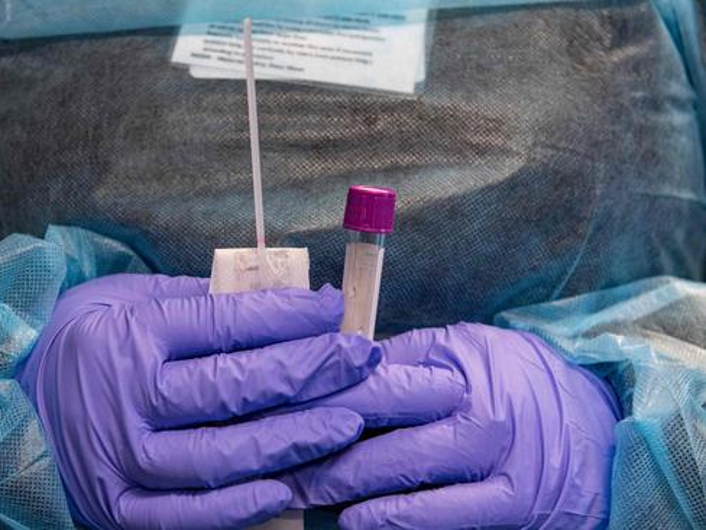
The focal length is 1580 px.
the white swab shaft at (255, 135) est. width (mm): 3
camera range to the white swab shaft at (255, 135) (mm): 537
